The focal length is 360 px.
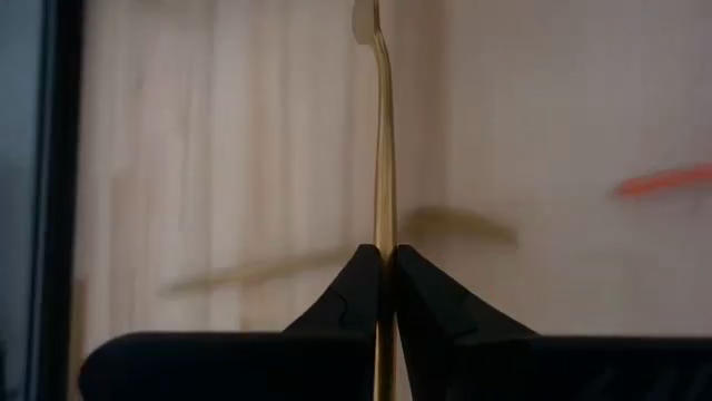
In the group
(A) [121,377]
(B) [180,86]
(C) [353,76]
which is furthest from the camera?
(B) [180,86]

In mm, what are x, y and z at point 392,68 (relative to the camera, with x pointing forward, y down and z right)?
(181, -68, 17)

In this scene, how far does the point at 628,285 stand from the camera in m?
0.141

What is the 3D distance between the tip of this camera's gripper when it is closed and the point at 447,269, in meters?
0.066

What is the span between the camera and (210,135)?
22.3 centimetres

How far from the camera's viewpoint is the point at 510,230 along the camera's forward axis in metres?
0.158

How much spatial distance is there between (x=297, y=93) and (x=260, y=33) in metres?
0.047

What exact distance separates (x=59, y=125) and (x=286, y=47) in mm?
190

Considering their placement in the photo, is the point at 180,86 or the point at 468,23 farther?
the point at 180,86

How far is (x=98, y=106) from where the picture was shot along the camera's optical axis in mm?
265

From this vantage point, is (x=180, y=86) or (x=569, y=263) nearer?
(x=569, y=263)

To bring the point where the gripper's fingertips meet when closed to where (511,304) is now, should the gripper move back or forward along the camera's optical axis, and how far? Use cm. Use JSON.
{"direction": "forward", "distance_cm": 4.7}

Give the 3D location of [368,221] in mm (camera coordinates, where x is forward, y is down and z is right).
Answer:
(182, 9, 5)

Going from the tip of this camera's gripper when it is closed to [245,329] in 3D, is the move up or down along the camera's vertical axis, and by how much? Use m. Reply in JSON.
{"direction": "down", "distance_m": 0.053}

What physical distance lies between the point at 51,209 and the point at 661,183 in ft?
1.179

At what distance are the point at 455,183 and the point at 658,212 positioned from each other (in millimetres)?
78

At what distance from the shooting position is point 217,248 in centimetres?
21.7

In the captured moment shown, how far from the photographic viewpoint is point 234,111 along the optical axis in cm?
21.7

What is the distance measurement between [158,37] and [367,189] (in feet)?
0.619

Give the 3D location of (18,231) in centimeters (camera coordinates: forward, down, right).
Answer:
(26.1, 2.0, -24.9)

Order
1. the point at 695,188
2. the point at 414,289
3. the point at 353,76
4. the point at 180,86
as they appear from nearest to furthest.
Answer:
the point at 414,289 < the point at 695,188 < the point at 353,76 < the point at 180,86

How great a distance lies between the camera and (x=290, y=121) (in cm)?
20.2

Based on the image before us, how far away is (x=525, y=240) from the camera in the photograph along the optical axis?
6.12 inches

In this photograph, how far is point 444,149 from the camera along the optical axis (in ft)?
0.558

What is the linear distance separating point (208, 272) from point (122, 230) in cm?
8.2

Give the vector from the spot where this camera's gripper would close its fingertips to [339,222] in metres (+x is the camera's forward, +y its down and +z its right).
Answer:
(0.079, -0.009, -0.020)
